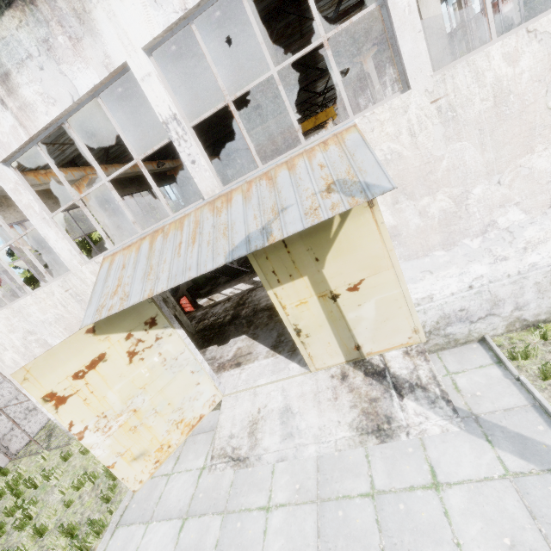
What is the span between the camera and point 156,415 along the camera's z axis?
6.76 m

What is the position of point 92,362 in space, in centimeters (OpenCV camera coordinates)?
(-397, 188, 598)

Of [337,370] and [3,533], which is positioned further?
[3,533]

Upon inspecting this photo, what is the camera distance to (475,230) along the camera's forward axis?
523 cm

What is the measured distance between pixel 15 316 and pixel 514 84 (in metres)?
12.2

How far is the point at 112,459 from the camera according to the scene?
6113mm

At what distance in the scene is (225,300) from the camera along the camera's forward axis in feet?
50.2

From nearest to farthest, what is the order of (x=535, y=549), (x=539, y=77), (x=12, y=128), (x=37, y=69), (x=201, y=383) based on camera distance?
(x=535, y=549) < (x=539, y=77) < (x=37, y=69) < (x=12, y=128) < (x=201, y=383)

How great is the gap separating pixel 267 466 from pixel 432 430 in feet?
11.3

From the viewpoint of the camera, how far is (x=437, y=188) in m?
5.01

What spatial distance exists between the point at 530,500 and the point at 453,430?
123 centimetres

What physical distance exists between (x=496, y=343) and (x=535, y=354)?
2.58 ft

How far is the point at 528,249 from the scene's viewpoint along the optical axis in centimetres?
525

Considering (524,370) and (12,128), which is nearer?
(524,370)

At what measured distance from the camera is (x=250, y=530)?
16.4 feet

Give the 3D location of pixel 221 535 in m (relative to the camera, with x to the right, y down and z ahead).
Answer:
(-1.01, 4.87, 5.15)

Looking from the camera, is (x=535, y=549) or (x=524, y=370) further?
(x=524, y=370)

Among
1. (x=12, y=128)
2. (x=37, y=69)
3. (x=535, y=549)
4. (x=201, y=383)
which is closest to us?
(x=535, y=549)

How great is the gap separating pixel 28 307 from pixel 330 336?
320 inches

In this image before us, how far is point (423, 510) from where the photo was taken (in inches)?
163

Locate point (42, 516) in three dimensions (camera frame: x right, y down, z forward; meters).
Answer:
(-6.21, 6.44, 7.35)

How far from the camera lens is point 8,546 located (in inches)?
292

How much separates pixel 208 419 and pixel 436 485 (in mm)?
5939
